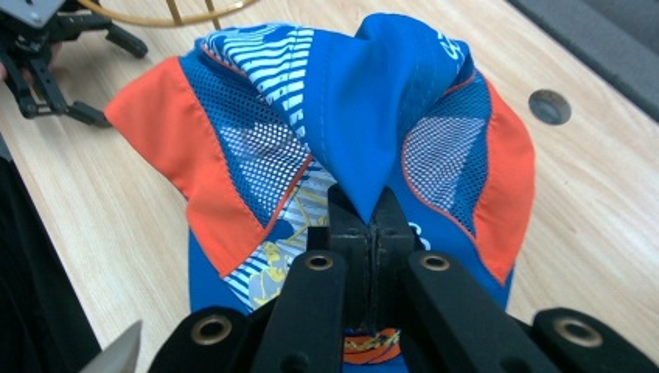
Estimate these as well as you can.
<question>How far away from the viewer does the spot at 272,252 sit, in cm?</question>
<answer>13.8 cm</answer>
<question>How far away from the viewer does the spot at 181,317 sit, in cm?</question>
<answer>29.1 cm</answer>
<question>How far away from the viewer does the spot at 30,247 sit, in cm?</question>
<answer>33.7 cm</answer>
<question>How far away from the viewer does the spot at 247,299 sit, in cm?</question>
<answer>13.6 cm</answer>
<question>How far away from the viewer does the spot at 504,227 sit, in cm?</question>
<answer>14.3 cm</answer>
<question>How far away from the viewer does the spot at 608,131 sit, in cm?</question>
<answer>38.2 cm</answer>
